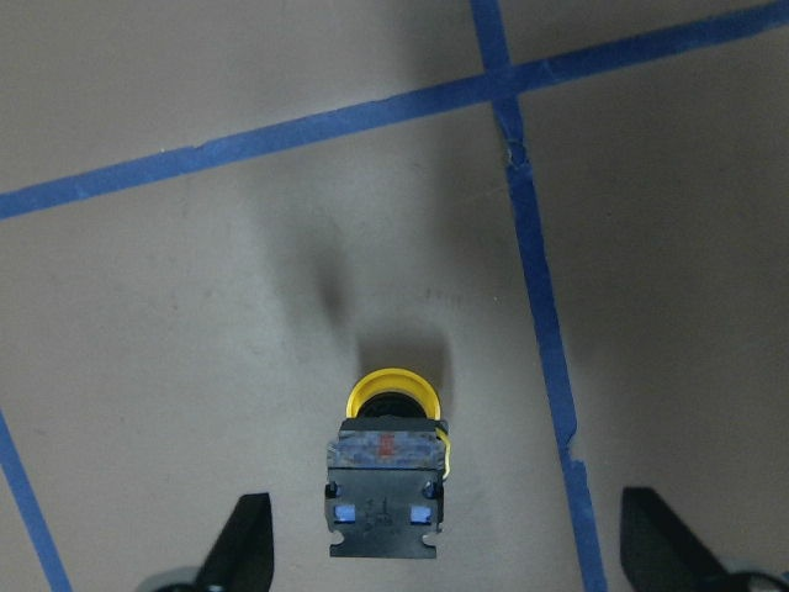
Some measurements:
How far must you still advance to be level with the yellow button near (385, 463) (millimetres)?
14 mm
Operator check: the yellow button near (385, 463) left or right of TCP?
Left
